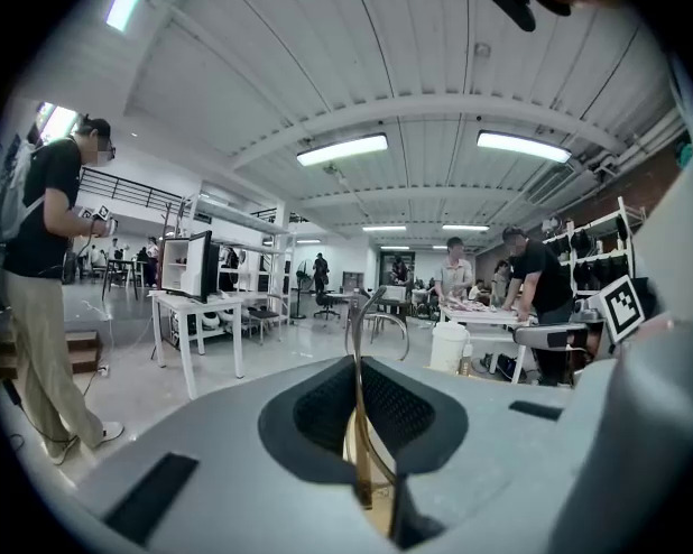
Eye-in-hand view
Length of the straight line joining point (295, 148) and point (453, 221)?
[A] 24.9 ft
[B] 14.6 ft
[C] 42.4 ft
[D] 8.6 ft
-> B
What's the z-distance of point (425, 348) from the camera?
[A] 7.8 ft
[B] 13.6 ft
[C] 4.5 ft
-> A
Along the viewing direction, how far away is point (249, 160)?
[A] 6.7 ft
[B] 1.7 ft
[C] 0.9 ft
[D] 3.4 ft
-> A
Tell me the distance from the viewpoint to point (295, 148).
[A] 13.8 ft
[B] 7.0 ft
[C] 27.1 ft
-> B
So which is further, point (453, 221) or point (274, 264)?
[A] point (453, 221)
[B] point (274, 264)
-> A
